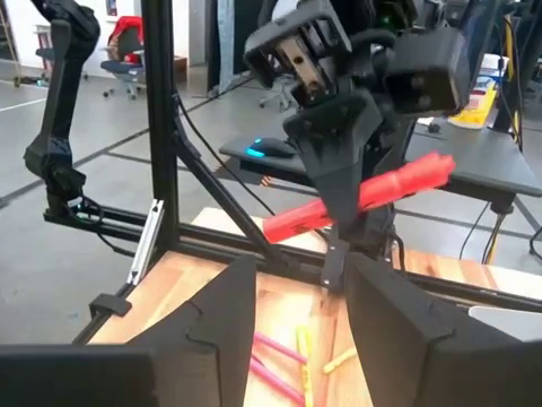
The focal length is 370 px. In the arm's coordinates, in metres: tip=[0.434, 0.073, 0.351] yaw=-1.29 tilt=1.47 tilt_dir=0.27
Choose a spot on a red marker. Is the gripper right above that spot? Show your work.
Red marker: pixel (422, 175)
Spot straight below the gripper: below the image
Gap right in the image ≈ 0.076 m
Gap up in the image ≈ 0.102 m
Image right, in the arm's axes = (cos(yaw), sin(yaw)) = (cos(-1.29), sin(-1.29)) = (0.277, -0.961)
Image up, in the arm's axes = (-sin(yaw), cos(yaw)) = (0.961, 0.277)
Move = gap right · image right + gap up · image up = 0.076 · (0.277, -0.961) + 0.102 · (0.961, 0.277) = (0.119, -0.045) m
Target = tip + move = (0.434, 0.073) + (0.119, -0.045) = (0.553, 0.028) m
Length of the move = √(0.119² + (-0.045)²) = 0.127 m
Lined up (within 0.02 m)? 0.127 ≥ 0.02, so no
